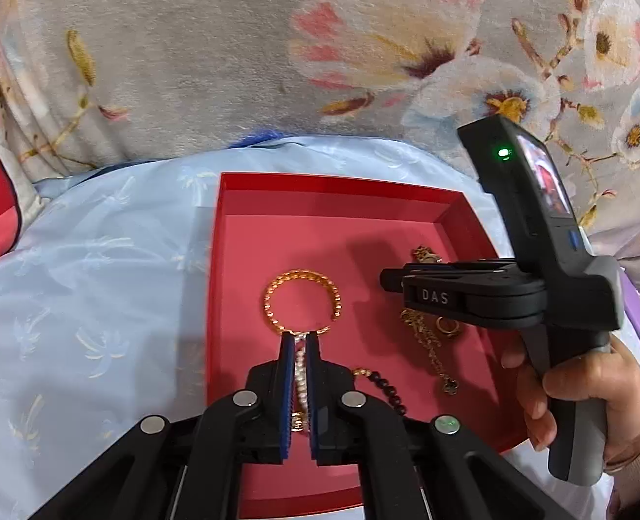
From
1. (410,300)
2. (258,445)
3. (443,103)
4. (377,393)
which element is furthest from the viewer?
(443,103)

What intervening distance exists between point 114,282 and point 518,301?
272mm

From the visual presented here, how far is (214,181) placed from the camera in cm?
28.9

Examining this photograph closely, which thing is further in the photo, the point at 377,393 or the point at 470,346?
the point at 470,346

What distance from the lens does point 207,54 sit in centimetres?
22.2

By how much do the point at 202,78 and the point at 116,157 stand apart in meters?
0.151

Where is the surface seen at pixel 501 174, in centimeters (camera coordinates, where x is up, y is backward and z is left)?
(3.9, -11.6, -8.4)

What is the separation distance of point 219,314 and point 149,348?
0.198ft

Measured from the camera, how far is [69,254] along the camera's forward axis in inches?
7.69

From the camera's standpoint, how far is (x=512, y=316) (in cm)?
10.7

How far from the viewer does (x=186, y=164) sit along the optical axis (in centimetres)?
29.3

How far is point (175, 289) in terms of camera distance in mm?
220

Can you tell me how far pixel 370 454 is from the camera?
0.053 metres

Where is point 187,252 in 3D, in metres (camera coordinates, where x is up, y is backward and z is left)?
(0.006, -0.242, 0.114)

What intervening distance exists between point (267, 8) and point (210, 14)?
52mm

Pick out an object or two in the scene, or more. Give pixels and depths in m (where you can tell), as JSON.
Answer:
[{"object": "gold bangle", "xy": [301, 300]}, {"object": "blue cloth", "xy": [79, 311], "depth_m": 0.184}, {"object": "pearl strand", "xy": [300, 379]}, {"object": "gold ring", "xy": [446, 326]}, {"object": "red tray", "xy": [221, 286]}, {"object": "grey floral blanket", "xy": [250, 42], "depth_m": 0.220}]

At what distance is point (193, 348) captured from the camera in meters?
0.194

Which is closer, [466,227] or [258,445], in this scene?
[258,445]
